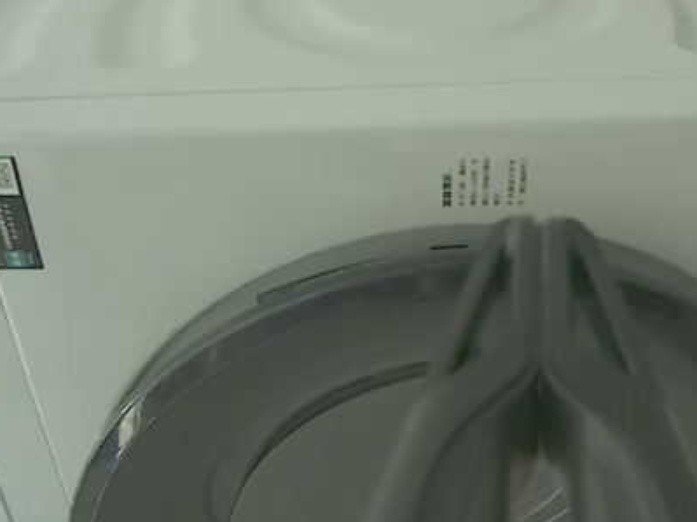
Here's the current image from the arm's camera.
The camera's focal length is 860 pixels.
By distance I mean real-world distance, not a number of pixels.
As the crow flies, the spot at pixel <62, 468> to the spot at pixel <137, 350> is 105 mm.
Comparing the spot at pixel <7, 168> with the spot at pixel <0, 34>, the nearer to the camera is the spot at pixel <7, 168>.
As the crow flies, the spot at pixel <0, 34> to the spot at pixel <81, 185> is 169 mm.
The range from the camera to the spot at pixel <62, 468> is 547 mm.
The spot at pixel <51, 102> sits 452 mm from the camera.
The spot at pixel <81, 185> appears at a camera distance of 432 mm.
